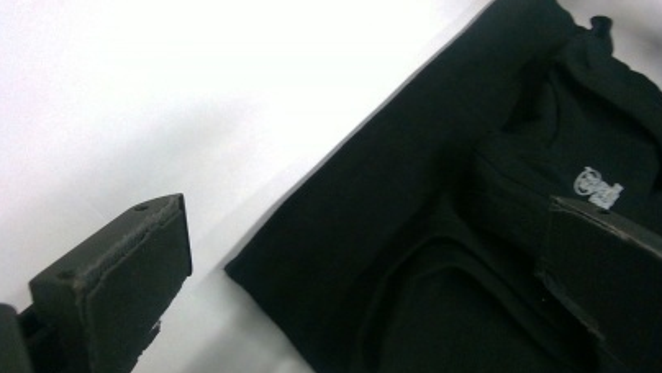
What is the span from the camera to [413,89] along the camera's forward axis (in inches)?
8.86

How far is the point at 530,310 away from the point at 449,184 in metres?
0.07

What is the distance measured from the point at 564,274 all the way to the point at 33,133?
0.20 metres

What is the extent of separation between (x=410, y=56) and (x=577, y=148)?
4.89 inches

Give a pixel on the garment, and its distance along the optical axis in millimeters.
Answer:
[443, 233], 168 millimeters

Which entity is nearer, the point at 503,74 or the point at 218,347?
the point at 218,347

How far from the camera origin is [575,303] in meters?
0.07

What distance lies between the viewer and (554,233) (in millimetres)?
81

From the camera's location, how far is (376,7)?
25.7cm

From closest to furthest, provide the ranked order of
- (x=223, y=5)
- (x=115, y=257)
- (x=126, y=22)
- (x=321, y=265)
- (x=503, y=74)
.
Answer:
(x=115, y=257) < (x=321, y=265) < (x=126, y=22) < (x=223, y=5) < (x=503, y=74)

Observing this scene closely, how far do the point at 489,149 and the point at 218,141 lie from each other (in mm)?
137

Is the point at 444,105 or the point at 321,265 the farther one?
the point at 444,105

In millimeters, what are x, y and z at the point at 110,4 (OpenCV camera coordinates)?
(-123, -102, 196)

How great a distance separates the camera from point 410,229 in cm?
17.9

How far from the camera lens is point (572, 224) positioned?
7.7 centimetres

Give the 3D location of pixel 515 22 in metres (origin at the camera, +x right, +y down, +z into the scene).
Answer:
(0.152, -0.136, 0.290)

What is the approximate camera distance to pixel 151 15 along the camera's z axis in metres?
0.20

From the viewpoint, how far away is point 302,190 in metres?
0.18
